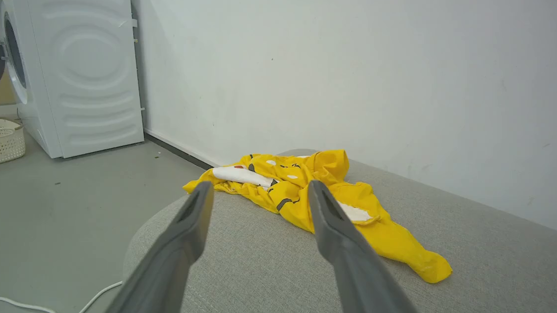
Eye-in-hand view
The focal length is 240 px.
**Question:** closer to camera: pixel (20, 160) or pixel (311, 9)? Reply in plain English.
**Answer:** Pretty sure it's pixel (311, 9).

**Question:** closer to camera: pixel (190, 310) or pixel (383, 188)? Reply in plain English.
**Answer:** Pretty sure it's pixel (190, 310).

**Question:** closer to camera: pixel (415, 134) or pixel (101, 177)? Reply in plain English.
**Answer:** Pretty sure it's pixel (415, 134).

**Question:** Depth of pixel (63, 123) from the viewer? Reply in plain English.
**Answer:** Depth: 1.119 m.

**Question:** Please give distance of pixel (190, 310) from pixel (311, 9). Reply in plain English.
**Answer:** I'd say 0.794 m.

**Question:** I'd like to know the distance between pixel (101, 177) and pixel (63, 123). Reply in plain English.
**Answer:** It comes to 0.322 m.

